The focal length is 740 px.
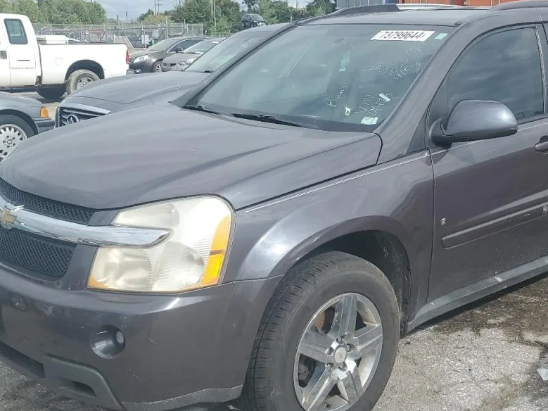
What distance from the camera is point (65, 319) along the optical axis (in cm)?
263

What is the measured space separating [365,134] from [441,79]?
0.53 metres

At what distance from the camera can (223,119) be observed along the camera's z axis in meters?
3.74

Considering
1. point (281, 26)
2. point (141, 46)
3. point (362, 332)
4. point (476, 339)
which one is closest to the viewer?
point (362, 332)

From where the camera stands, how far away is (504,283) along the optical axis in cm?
381

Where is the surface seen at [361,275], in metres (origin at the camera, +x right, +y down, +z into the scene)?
(0.36, 0.29, 2.98)

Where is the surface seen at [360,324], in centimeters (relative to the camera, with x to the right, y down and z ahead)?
(37, 51, 313)

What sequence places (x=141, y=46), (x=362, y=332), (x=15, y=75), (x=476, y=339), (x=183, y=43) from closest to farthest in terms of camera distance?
(x=362, y=332) < (x=476, y=339) < (x=15, y=75) < (x=183, y=43) < (x=141, y=46)

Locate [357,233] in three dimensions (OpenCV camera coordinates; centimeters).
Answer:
(35, 12, 311)

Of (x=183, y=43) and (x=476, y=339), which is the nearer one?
(x=476, y=339)

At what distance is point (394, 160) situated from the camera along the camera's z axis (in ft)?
10.5

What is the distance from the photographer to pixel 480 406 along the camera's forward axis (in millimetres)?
3353

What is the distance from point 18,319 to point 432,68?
2.11 m

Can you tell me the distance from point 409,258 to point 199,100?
1633 millimetres

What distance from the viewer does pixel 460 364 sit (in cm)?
377

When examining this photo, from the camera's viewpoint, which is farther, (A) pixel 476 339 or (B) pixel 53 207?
(A) pixel 476 339

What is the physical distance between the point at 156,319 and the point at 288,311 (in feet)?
1.67

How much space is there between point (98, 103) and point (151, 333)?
207 inches

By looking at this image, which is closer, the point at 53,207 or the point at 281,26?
the point at 53,207

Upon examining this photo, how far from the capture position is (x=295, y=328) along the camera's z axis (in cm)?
279

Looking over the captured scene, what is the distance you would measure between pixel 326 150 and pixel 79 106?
503 centimetres

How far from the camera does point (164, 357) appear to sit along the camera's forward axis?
2571 millimetres

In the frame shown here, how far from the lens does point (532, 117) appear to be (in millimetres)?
3878
